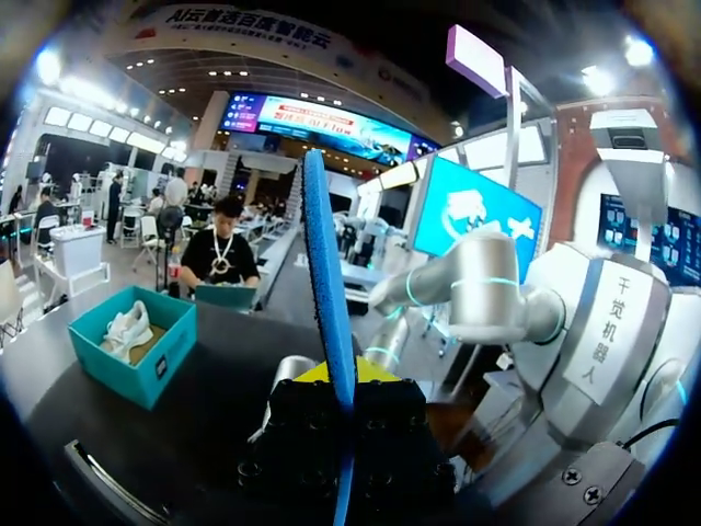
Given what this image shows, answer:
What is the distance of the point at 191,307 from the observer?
63.2 centimetres

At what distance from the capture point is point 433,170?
1.35 m

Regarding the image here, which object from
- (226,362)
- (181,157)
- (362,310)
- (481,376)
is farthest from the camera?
(181,157)

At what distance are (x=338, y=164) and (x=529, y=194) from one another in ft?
17.59

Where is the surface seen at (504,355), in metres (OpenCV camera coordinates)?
(1.408, 0.789, 1.648)

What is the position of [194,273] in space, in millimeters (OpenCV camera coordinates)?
(-1079, 35, 1365)

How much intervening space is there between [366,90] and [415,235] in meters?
5.00

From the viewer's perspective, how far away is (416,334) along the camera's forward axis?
10.085ft

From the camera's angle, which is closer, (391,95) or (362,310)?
(362,310)

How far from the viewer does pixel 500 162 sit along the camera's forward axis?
251.7cm

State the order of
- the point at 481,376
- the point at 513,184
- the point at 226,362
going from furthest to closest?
1. the point at 481,376
2. the point at 513,184
3. the point at 226,362

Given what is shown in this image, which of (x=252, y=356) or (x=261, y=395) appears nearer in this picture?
(x=261, y=395)

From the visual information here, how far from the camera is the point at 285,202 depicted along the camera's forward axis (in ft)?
21.41

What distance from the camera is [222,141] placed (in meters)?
5.74

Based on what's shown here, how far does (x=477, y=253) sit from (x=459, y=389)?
200.1 centimetres

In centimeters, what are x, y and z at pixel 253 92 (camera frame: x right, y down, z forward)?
(-294.5, -543.3, 518.9)

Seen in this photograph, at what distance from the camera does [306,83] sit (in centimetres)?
467.4

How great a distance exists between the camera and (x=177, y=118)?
477.3 cm

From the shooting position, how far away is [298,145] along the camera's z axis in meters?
6.37

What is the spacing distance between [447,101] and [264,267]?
5862mm

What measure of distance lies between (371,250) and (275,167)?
16.006 feet

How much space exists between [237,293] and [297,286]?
114.15 inches

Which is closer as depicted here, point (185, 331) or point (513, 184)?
point (185, 331)
